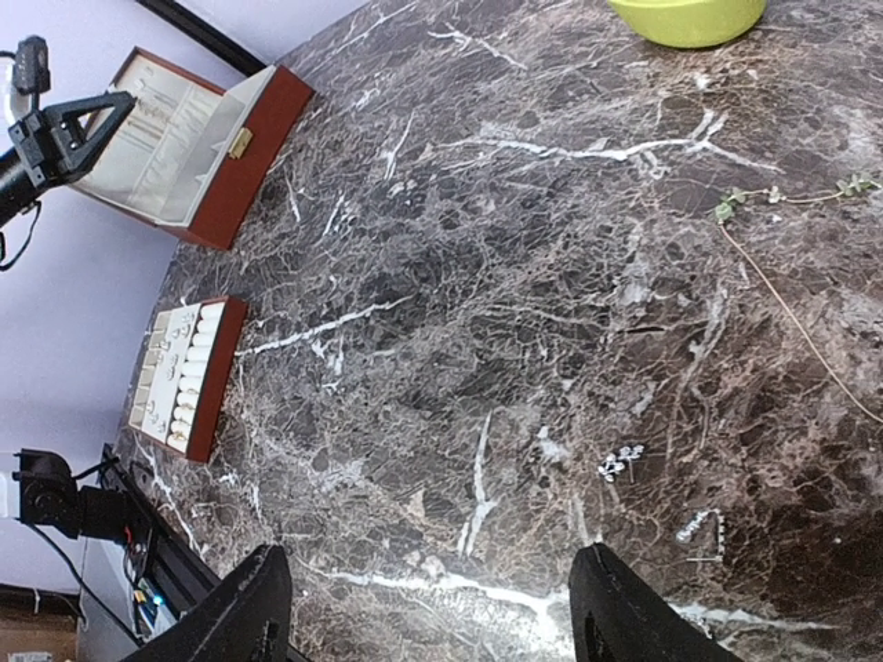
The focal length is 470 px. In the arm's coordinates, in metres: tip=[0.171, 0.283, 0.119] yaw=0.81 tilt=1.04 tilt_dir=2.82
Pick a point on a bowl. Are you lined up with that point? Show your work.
Bowl: pixel (682, 24)
Where the gripper would land if it went straight down: (590, 549)
Error right in the picture ≈ 0.113 m
Error up in the picture ≈ 0.233 m
Picture right, in the arm's axes = (cos(yaw), sin(yaw)) = (cos(0.81), sin(0.81)) = (0.689, 0.724)
Picture up, in the arm's axes = (-sin(yaw), cos(yaw)) = (-0.724, 0.689)
Move = error right × picture right + error up × picture up = 0.113 × (0.689, 0.724) + 0.233 × (-0.724, 0.689) = (-0.091, 0.242) m
New position = tip + move = (0.171, 0.283) + (-0.091, 0.242) = (0.080, 0.525) m
Length of the move = √((-0.091)² + 0.242²) = 0.259 m
Lined up (within 0.02 m)? 0.259 ≥ 0.02, so no
